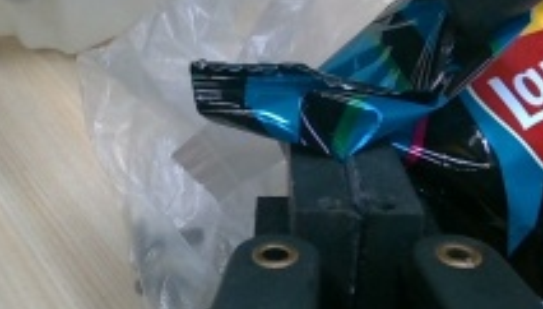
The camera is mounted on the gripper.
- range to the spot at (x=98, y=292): 22.8cm
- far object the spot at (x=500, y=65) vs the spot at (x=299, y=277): the spot at (x=500, y=65)
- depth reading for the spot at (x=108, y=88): 28.2cm
